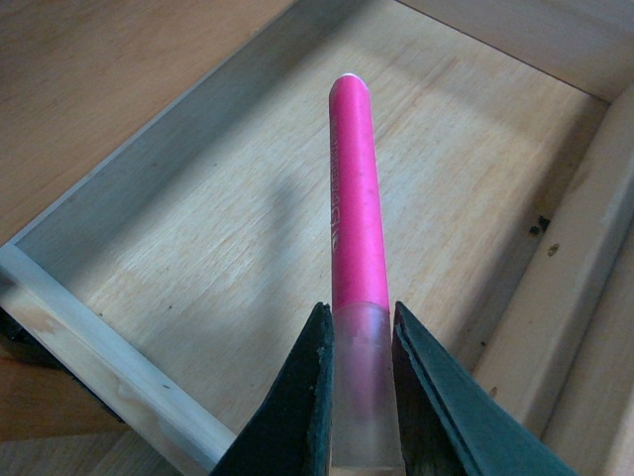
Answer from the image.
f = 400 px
### How far does the spot at (214, 20) lie from the point of view of this shot, in centimetres? Number only.
13.6

### How far does the spot at (171, 194) lie from the point of view of this shot, in centimetres? Number only.
25.9

### How far does the spot at (497, 313) lie from the point of view of this shot, in centimetres? Number only.
23.3

